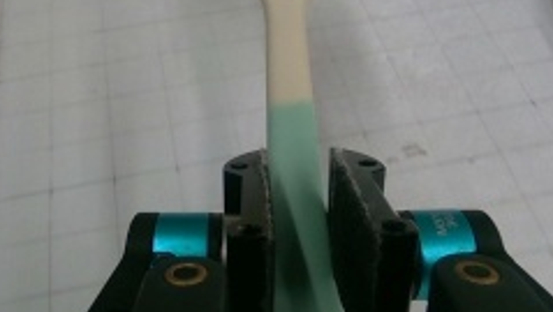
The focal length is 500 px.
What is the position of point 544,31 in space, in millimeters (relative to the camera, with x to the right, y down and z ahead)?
(118, -55, 230)

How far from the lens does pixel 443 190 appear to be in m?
0.184

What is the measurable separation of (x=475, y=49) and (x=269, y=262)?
18.5 cm

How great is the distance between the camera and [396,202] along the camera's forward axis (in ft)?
0.594

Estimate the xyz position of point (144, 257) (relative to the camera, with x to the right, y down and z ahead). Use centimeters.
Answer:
(-1.9, 1.5, 7.2)

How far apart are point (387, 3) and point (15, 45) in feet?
0.558

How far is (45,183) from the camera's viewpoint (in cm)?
18.2

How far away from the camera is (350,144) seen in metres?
0.195

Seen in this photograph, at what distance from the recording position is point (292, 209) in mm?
93

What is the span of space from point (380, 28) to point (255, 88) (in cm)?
6.5

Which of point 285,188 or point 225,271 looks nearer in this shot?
point 225,271

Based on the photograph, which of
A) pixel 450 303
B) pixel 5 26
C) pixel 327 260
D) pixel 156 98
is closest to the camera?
pixel 450 303

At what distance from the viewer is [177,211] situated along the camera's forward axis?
17.7 centimetres

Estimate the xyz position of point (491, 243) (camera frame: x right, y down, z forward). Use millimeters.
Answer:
(31, 13, 73)

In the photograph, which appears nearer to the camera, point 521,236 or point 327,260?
point 327,260

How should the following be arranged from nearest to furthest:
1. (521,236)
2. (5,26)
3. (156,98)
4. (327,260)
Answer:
(327,260)
(521,236)
(156,98)
(5,26)

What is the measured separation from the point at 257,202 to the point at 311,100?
0.034 metres

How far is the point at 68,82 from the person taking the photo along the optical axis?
0.209 m

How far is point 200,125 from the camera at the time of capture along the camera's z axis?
198mm

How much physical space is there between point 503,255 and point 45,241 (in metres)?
0.150

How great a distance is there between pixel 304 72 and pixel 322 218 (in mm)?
36

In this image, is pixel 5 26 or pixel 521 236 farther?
pixel 5 26

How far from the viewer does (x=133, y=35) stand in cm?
22.4
